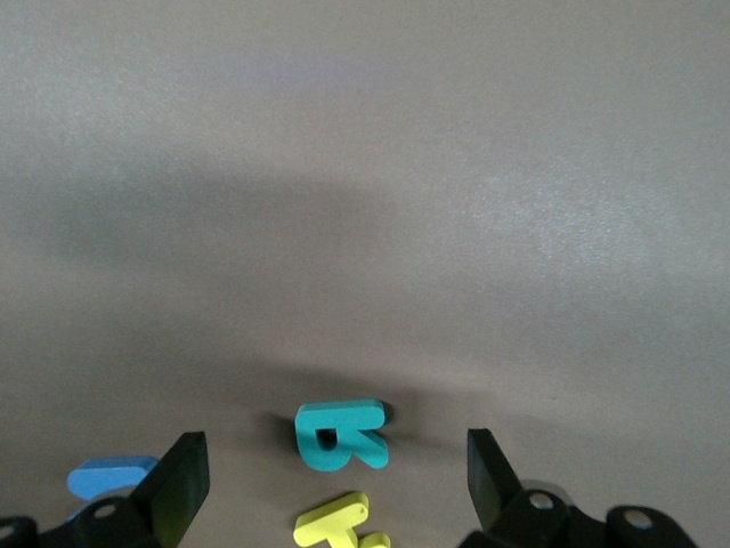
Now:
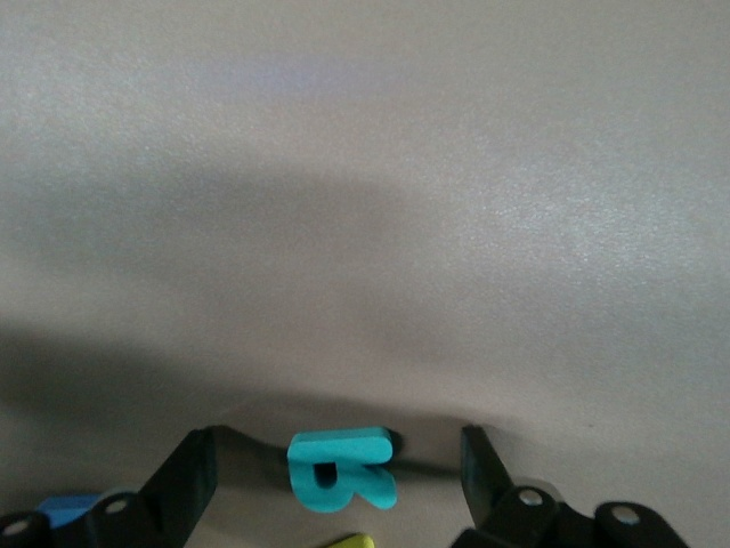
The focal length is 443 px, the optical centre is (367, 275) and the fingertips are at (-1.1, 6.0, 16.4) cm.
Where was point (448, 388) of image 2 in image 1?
[433, 366]
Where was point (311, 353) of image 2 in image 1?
[315, 334]
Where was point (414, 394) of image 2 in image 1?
[403, 370]
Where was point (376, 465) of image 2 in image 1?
[371, 430]
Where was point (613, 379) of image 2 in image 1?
[572, 358]
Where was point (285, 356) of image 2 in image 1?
[292, 337]
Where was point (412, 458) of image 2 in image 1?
[401, 425]
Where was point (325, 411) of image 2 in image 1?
[326, 383]
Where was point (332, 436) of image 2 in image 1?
[332, 405]
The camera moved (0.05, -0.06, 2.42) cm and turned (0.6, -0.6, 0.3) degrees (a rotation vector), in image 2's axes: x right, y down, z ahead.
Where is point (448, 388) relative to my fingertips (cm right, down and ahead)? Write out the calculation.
Match in image 1: (433, 366)
Lens distortion: small
With the camera's turn undone = (433, 366) rotated by (-0.6, 0.6, -0.3) degrees = (438, 371)
Shift in y = 371 − 388 = -17 px
Pixels from centre = 371 − 275 = 96 px
Depth = (focal length × move down − pixels from centre × move ahead) ÷ shift = (443 × (-0.06) − 96 × 2.42) ÷ (-17) = (-26.58 − 232.32) ÷ (-17) = -258.9 ÷ (-17) = 15.2 cm
Right of the camera = (x − centre x) × depth ÷ focal length = (448 − 367) × 15.2 ÷ 443 = 2.8 cm
Down from the camera = (y − centre y) × depth ÷ focal length = (388 − 275) × 15.2 ÷ 443 = 3.9 cm
From the fingertips = (right, down, depth) − fingertips = (2.8, 3.9, 15.2) − (-1.1, 6.0, 16.4) = (3.9, -2.1, -1.2) cm
Is that point where the fingertips would close? no
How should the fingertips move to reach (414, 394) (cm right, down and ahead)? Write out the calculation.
Match in image 1: (403, 370)
Lens distortion: small
With the camera's turn undone = (403, 370) rotated by (-0.6, 0.6, -0.3) degrees = (408, 375)
Shift in y = 375 − 394 = -19 px
Pixels from centre = 375 − 275 = 100 px
Depth = (focal length × move down − pixels from centre × move ahead) ÷ shift = (443 × (-0.06) − 100 × 2.42) ÷ (-19) = (-26.58 − 242) ÷ (-19) = -268.58 ÷ (-19) = 14.1 cm
Right of the camera = (x − centre x) × depth ÷ focal length = (414 − 367) × 14.1 ÷ 443 = 1.5 cm
Down from the camera = (y − centre y) × depth ÷ focal length = (394 − 275) × 14.1 ÷ 443 = 3.8 cm
From the fingertips = (right, down, depth) − fingertips = (1.5, 3.8, 14.1) − (-1.1, 6.0, 16.4) = (2.6, -2.2, -2.3) cm
Is that point where the fingertips would close? no
